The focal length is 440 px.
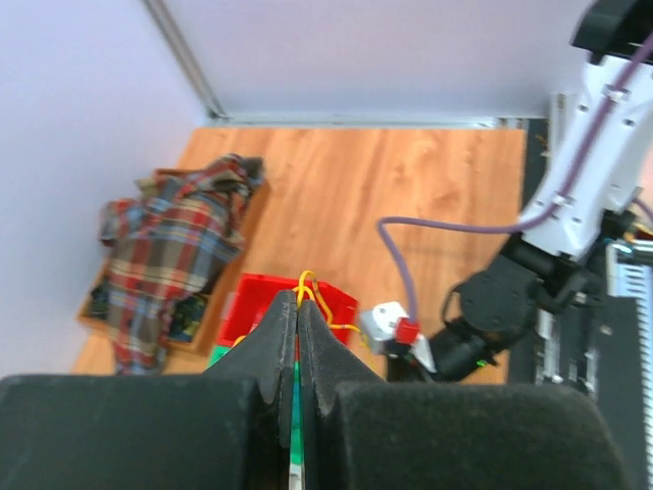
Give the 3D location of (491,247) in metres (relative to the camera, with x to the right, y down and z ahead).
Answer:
(0.255, 0.004, 0.701)

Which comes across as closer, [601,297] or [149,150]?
[601,297]

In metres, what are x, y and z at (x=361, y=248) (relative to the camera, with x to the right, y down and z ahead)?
(0.058, 0.006, 0.754)

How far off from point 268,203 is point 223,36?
13.98 inches

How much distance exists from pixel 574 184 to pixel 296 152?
1.965 feet

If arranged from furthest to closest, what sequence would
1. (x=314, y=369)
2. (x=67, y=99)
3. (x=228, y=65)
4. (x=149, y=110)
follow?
(x=228, y=65) > (x=149, y=110) > (x=67, y=99) > (x=314, y=369)

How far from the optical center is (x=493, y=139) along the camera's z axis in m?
0.807

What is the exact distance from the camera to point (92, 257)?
0.786 metres

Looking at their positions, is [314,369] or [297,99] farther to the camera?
[297,99]

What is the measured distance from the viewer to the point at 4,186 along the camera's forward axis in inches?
24.48

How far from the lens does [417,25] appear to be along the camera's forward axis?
77.1cm

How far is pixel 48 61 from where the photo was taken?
0.667m

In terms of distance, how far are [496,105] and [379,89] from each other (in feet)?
0.754

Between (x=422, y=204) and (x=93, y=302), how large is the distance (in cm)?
60.8

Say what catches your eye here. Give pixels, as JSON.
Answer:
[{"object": "yellow-orange cable", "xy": [314, 298]}]

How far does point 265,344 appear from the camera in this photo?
9.7 cm

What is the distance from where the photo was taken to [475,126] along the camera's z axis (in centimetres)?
88.1

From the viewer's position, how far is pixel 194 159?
97.1 centimetres
